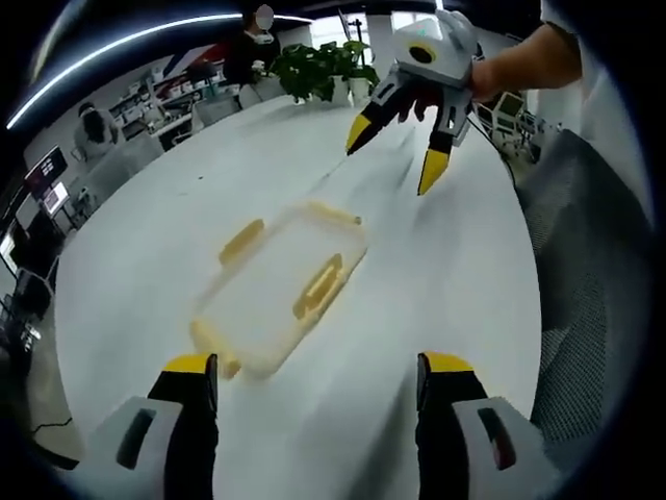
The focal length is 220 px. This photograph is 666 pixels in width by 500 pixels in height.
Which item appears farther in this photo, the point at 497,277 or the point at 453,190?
the point at 453,190

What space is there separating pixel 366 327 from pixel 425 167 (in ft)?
0.52

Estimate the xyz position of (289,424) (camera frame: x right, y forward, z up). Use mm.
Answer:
(-27, 118, -120)

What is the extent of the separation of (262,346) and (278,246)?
10.8 cm

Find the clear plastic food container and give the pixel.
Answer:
(276, 286)

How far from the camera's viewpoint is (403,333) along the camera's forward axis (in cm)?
15.6

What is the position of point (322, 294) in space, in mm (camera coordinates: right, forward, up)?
(-5, 181, -34)

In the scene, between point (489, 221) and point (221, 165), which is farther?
point (221, 165)

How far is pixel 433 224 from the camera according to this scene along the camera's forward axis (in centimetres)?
23.0

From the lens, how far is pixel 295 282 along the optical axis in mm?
199

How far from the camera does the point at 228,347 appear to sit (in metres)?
0.16

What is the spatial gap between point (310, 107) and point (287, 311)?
80.8 cm

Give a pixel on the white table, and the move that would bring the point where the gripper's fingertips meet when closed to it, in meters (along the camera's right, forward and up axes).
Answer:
[447, 271], offset (0.116, 0.063, 0.033)

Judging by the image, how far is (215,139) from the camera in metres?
0.62

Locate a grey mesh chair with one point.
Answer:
(588, 261)

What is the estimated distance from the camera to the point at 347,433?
11.1 centimetres

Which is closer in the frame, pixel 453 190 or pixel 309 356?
pixel 309 356

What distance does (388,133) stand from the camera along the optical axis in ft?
1.43

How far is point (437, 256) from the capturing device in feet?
0.66

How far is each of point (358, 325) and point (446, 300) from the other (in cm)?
8.0
